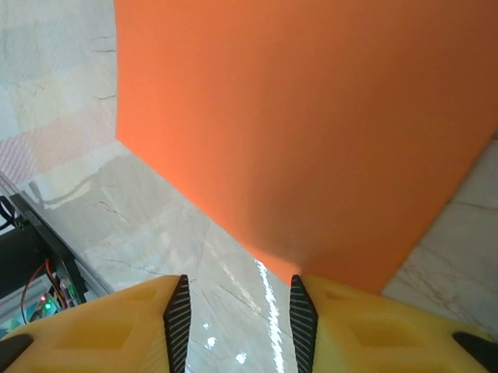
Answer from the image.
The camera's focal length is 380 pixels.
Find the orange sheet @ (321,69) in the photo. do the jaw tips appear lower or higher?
Lower.
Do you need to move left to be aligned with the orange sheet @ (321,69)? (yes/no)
No.
